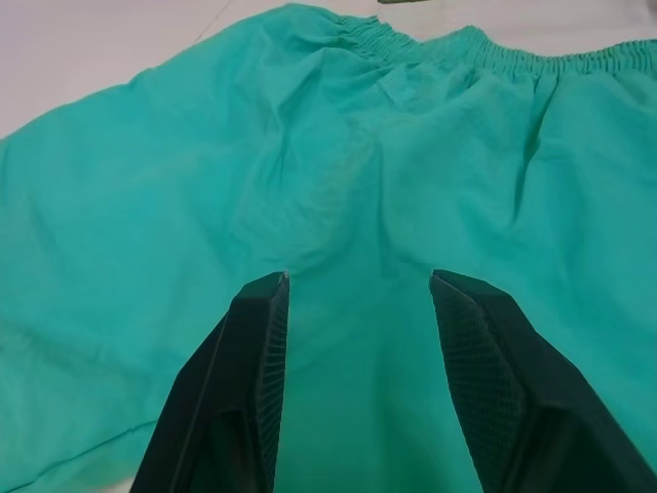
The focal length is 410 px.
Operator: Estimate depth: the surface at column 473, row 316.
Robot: About 3.0 in.
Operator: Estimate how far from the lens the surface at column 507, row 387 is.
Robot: About 2.5 in.
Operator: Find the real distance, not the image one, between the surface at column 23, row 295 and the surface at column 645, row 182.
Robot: About 11.4 in.
